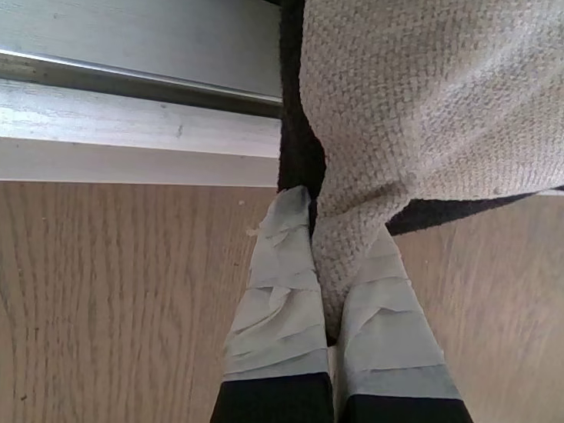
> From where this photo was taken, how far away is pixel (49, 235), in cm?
~24.2 cm
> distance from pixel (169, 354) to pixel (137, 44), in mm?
~196 mm
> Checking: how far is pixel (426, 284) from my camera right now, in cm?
~49.7 cm
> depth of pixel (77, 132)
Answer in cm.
~16.7 cm
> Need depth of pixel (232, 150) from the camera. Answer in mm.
~211 mm
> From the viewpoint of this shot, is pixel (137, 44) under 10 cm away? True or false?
False
